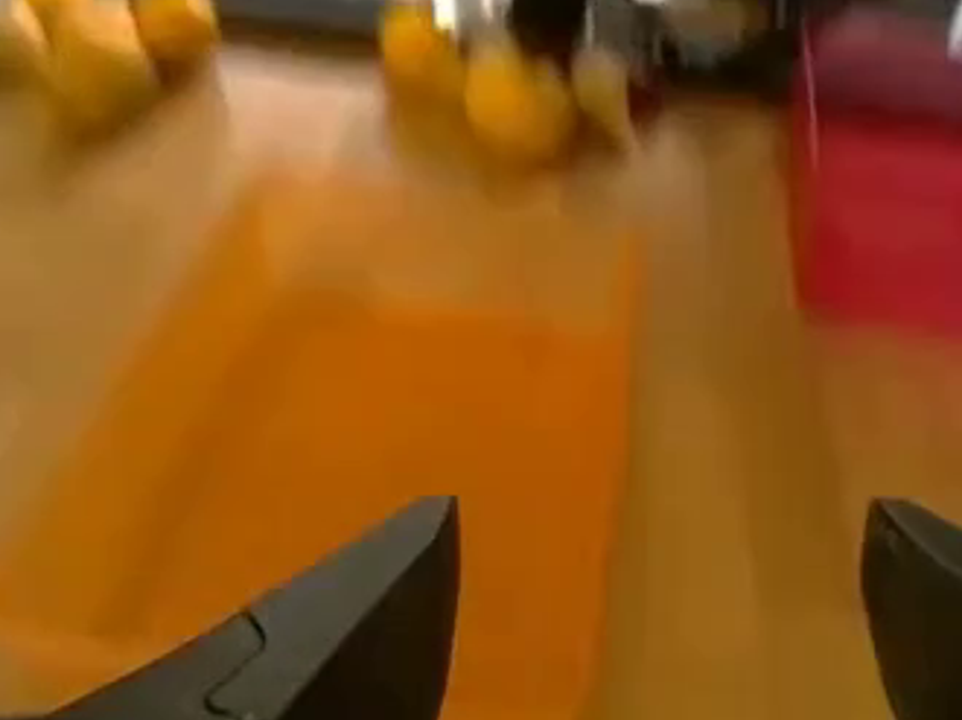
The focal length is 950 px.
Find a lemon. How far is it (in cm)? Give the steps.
Location: (523, 115)
Opposite edges: (467, 79), (574, 133)
Apparent size = √((574 − 467)² + (133 − 79)²) = 120 px
Actual size ≈ 7.6 cm
Depth = focal length × actual size / apparent size = 950 × 7.6 / 120 = 60.2 cm
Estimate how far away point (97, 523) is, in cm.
33.4
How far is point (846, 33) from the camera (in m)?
0.66
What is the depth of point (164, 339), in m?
0.38
